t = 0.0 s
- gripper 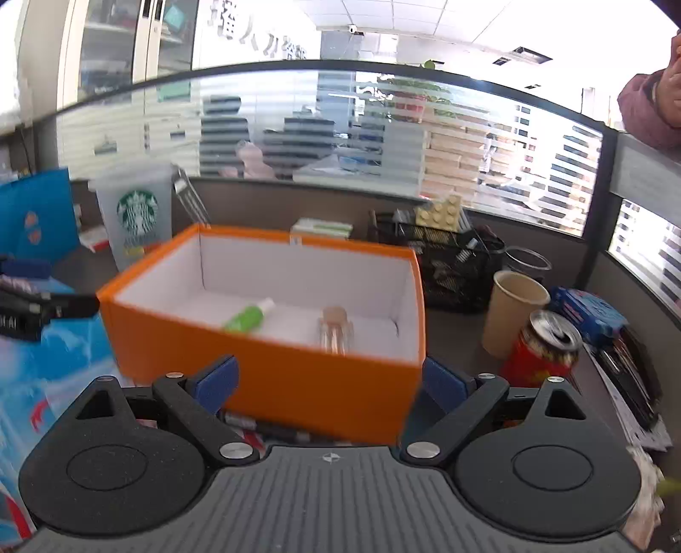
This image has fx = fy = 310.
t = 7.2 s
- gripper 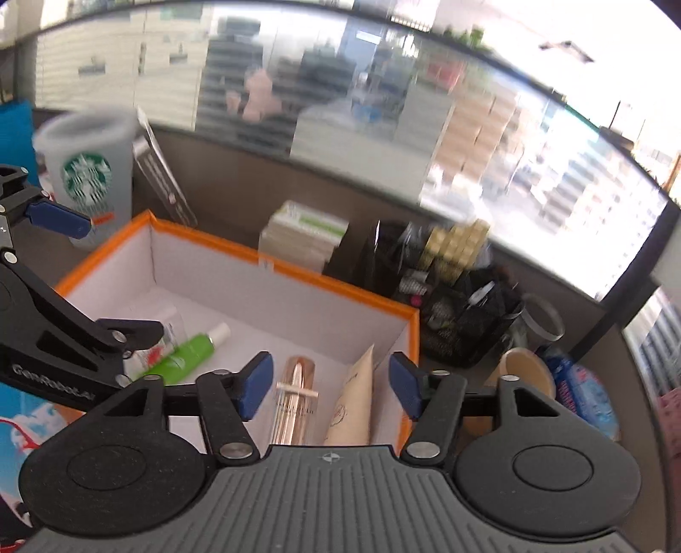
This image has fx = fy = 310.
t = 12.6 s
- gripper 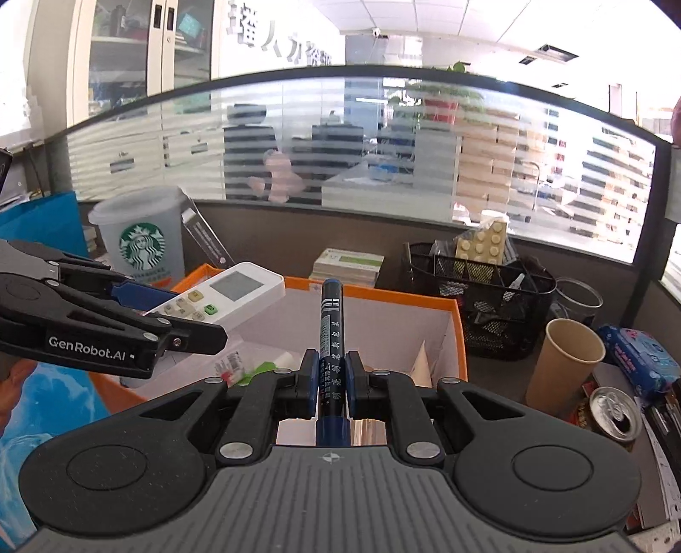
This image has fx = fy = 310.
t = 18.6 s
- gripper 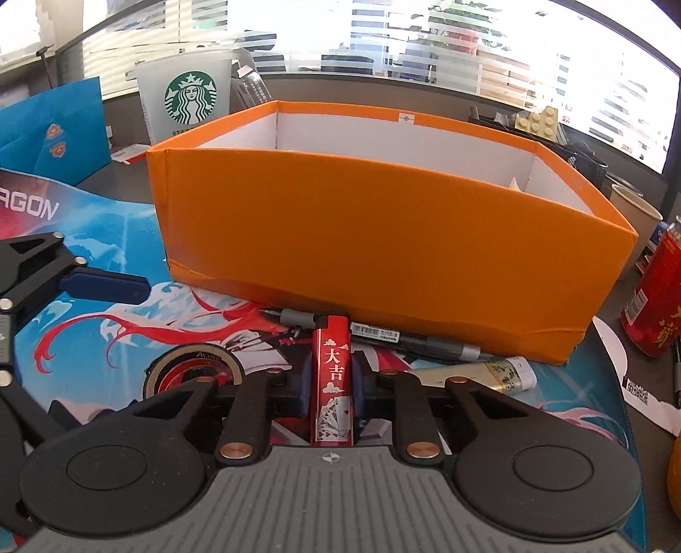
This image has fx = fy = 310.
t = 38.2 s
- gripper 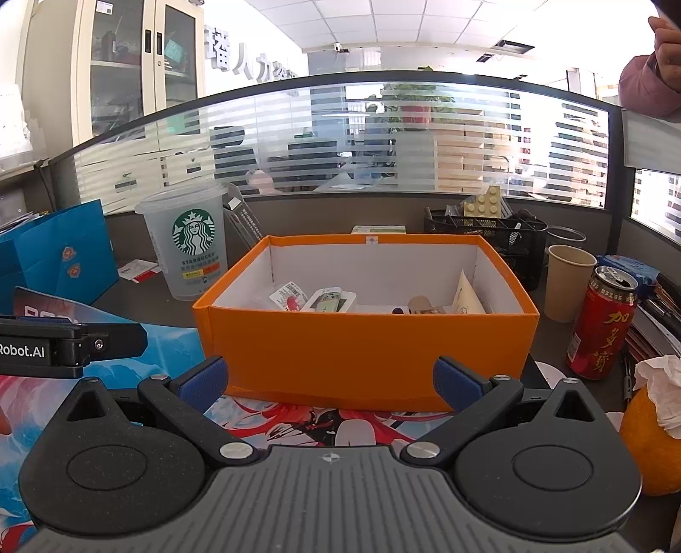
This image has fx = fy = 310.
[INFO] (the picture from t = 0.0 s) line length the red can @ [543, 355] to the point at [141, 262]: 15.5 inches
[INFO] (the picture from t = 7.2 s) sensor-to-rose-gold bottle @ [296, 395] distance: 10.2 inches
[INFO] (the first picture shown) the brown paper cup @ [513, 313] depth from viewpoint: 12.6 inches
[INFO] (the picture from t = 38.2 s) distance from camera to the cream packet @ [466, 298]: 13.4 inches
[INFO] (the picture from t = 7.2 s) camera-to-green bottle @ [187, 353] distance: 10.8 inches
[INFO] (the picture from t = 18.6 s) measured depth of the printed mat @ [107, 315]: 7.5 inches
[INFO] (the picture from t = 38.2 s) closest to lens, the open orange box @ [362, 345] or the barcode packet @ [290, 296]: the open orange box
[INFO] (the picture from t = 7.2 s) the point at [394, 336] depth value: 11.6 inches
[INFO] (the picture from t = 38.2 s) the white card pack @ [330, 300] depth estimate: 14.7 inches
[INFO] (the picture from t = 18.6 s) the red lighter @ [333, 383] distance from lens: 5.0 inches
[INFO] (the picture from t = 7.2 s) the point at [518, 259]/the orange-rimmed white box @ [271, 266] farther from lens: the point at [518, 259]
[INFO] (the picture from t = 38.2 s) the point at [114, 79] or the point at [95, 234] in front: the point at [95, 234]
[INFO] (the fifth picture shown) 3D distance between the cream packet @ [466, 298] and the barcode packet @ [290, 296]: 8.1 inches
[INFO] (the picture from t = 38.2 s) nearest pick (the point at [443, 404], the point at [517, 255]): the point at [443, 404]
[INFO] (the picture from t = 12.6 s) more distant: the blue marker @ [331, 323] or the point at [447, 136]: the point at [447, 136]
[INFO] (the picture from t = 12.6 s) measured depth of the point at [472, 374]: 13.6 inches
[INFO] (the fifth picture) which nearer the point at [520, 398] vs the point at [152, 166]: the point at [520, 398]
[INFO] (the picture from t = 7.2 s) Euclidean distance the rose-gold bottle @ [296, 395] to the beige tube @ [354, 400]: 2.0 inches
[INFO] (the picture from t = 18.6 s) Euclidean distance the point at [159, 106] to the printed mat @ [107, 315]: 11.3 inches
